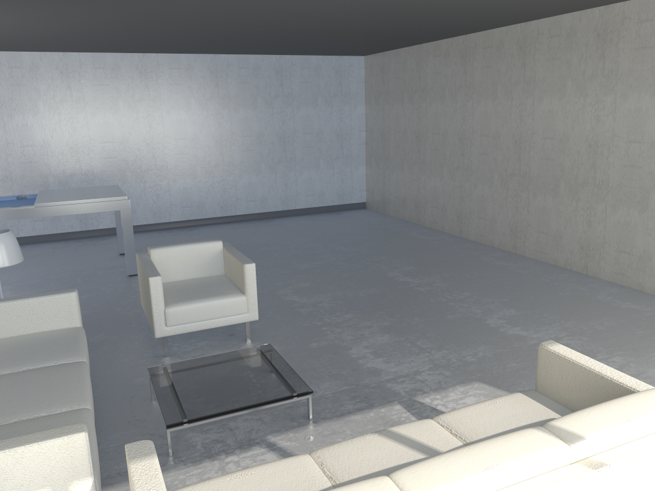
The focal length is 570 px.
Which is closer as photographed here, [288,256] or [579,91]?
[579,91]

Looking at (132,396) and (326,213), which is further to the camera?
(326,213)

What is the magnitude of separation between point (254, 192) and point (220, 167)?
661 mm

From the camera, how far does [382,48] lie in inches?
319

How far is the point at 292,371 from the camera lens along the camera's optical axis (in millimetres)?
3279

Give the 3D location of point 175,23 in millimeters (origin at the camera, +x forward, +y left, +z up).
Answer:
(5404, 1447, 2112)

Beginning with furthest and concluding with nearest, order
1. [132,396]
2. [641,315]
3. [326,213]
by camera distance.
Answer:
1. [326,213]
2. [641,315]
3. [132,396]

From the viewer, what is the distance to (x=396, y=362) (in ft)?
12.4

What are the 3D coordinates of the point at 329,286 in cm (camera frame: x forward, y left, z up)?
(547, -2, -40)

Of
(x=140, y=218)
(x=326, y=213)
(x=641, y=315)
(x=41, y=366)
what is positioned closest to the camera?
(x=41, y=366)

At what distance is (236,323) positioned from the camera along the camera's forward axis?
163 inches

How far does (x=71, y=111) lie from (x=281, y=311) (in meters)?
4.75

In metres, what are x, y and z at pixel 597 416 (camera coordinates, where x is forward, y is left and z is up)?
(1.85, -0.88, -0.56)

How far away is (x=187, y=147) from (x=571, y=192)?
530 centimetres

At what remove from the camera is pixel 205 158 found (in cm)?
847

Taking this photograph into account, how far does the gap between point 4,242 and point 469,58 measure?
5420 millimetres

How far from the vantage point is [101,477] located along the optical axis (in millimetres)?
2670

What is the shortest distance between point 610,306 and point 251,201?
18.4 feet

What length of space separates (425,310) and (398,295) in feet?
1.49

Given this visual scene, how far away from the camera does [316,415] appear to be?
3159 millimetres

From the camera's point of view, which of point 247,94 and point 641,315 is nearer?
point 641,315

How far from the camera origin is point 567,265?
230 inches

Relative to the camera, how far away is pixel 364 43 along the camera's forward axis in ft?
24.5
